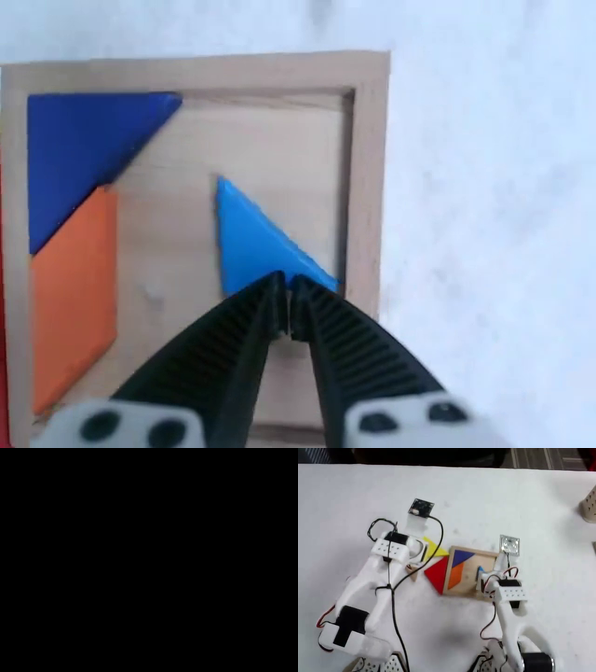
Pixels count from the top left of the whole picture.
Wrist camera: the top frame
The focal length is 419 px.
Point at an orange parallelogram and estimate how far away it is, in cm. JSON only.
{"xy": [69, 299], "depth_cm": 13.7}
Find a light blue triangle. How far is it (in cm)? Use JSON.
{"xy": [253, 238], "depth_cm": 13.2}
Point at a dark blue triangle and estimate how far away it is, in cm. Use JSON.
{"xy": [85, 144], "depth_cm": 13.4}
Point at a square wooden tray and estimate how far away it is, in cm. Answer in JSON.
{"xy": [368, 187], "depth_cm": 12.7}
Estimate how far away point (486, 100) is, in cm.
12.5
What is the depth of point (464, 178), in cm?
12.7
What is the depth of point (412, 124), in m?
0.128
